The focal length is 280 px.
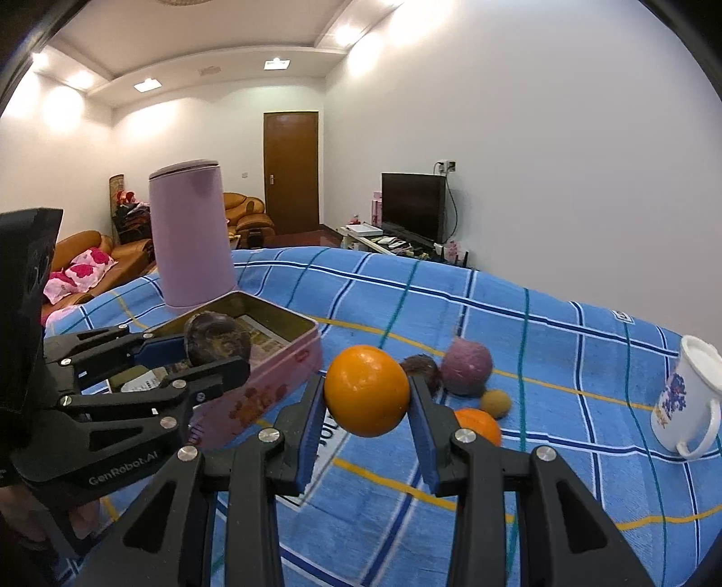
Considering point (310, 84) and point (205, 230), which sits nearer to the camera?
point (205, 230)

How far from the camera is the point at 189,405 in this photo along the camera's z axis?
4.09 inches

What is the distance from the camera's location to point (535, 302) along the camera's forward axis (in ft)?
0.969

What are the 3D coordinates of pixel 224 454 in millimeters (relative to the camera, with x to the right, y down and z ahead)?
(-43, 43, 68)

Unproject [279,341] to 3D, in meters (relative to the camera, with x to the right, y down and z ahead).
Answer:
(-0.098, 0.035, 0.308)

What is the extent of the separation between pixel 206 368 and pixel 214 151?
14.782 ft

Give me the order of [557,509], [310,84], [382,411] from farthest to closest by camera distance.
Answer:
[310,84] > [382,411] > [557,509]

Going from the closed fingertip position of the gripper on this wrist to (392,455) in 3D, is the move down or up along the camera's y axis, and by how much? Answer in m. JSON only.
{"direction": "down", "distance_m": 0.068}

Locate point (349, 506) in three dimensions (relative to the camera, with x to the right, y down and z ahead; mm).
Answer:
(-10, 123, 144)

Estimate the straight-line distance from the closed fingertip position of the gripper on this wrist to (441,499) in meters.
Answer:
0.101

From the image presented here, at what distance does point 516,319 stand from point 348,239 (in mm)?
2382

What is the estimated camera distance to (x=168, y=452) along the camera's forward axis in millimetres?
76

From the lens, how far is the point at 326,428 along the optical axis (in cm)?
20.3

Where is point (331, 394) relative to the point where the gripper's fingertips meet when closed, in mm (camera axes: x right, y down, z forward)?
(-14, -4, -24)

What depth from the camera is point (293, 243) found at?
3.755 m

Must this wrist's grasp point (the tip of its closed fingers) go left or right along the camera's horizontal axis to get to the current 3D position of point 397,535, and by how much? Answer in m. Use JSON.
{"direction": "right", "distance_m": 0.018}

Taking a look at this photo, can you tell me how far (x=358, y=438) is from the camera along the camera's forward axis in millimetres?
195

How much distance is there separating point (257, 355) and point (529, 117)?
1550 mm

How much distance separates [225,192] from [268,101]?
5.284 ft

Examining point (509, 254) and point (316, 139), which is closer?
point (509, 254)

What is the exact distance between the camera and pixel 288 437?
76 millimetres

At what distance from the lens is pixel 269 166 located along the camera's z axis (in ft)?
12.138

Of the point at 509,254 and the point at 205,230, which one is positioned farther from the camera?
the point at 509,254

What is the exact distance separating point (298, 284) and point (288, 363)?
7.46 inches

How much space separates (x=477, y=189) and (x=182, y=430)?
68.14 inches

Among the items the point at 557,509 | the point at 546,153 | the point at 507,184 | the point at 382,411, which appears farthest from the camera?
the point at 507,184

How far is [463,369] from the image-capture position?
0.717 ft
